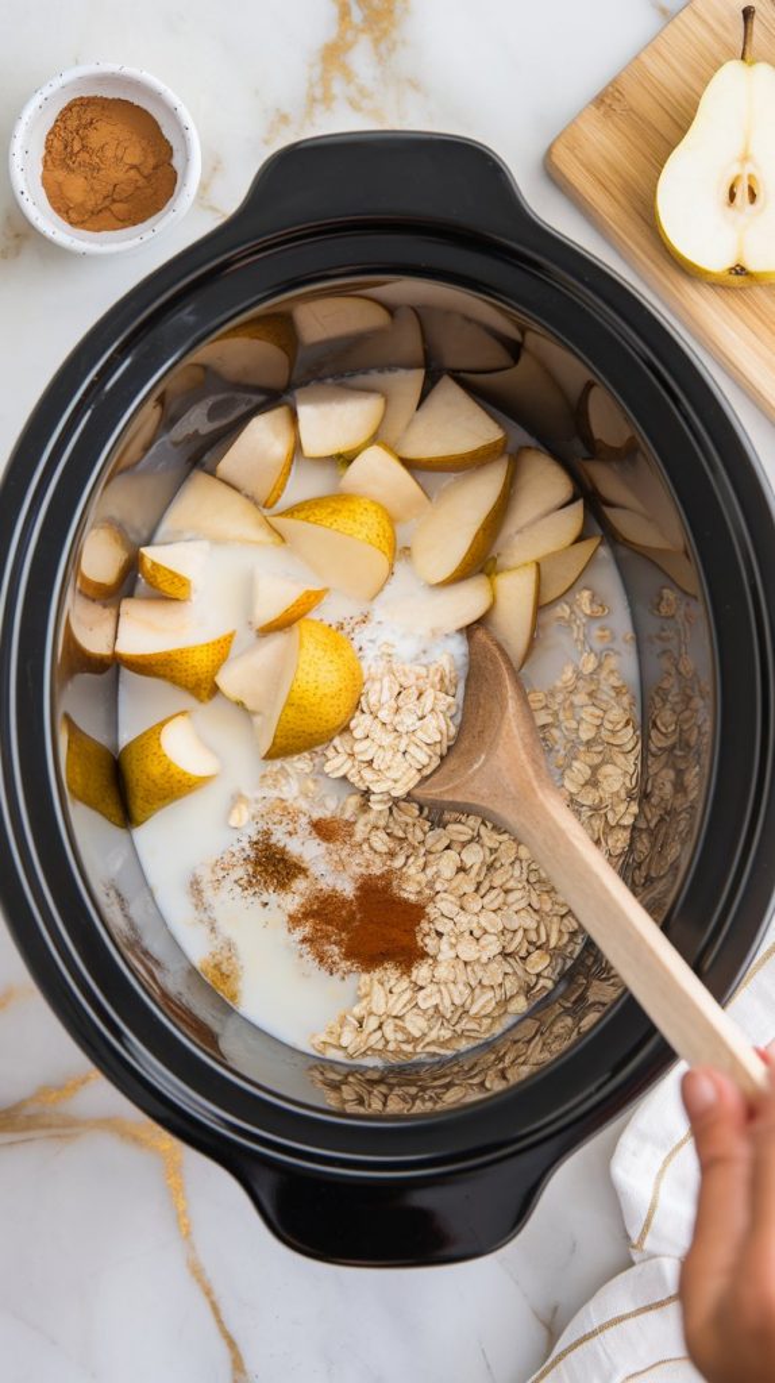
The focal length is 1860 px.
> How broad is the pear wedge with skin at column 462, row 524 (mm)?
26 millimeters or so.
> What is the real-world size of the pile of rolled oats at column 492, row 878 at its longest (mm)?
Probably 167 millimeters.
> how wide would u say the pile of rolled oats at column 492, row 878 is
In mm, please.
About 102 millimeters, judging by the image.
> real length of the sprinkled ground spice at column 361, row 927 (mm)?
around 48 millimeters
